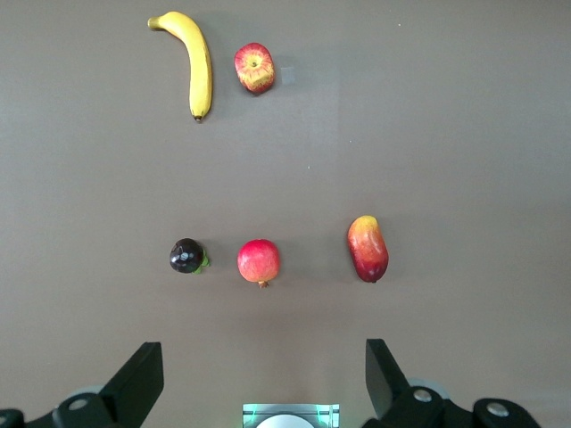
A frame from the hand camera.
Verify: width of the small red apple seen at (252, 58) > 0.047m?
Yes.
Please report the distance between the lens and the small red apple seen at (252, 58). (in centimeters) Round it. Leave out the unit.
56
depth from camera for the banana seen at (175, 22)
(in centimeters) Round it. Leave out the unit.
58
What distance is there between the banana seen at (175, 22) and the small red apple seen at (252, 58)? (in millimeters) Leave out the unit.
154
